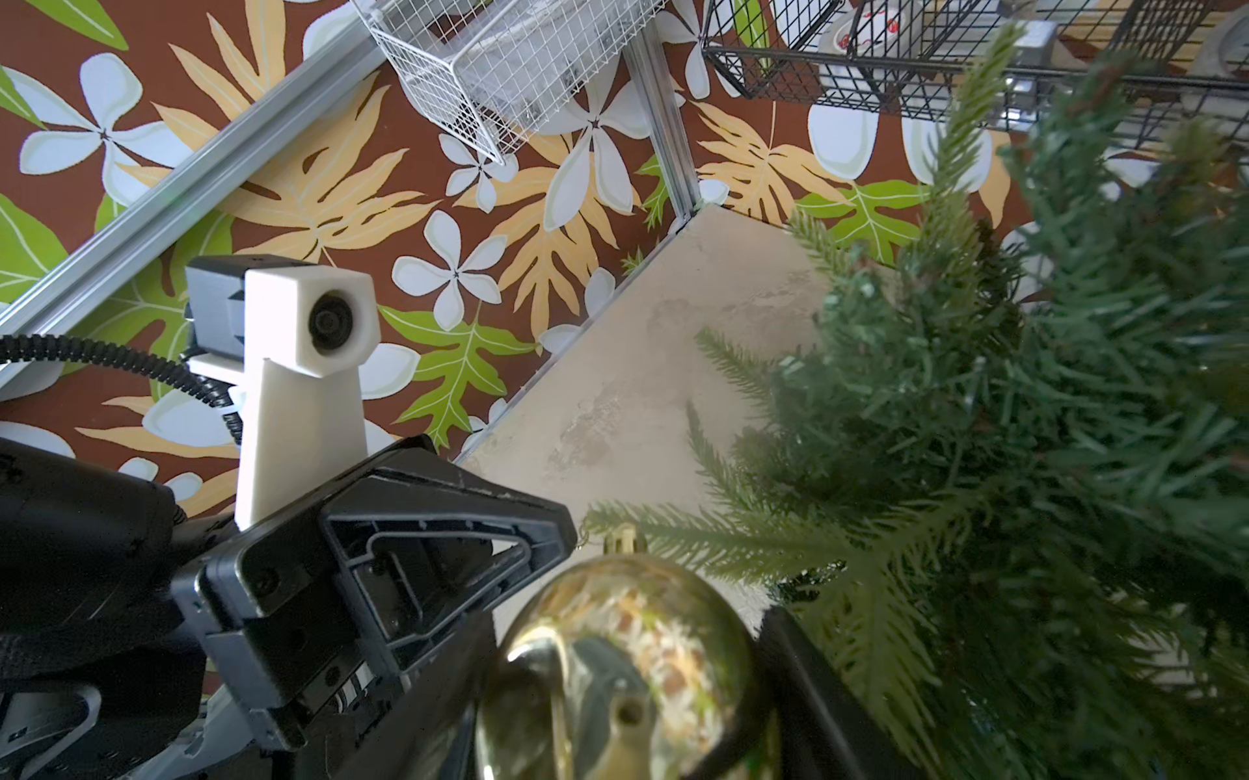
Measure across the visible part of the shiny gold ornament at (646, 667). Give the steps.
Real span ≈ 4.5 cm
Opposite edges: (495, 667), (756, 667)
Span in pixels = 756 − 495 = 261 px
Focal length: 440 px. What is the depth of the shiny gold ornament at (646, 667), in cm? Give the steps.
Distance from the camera = focal length × real span / span in pixels = 440 × 4.5 / 261 = 7.6 cm
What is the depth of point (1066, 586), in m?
0.10
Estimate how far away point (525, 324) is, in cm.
68.4
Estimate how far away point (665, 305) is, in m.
0.65
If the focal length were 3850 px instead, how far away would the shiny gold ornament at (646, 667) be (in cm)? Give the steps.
Distance from the camera = focal length × real span / span in pixels = 3850 × 4.5 / 261 = 66.4 cm
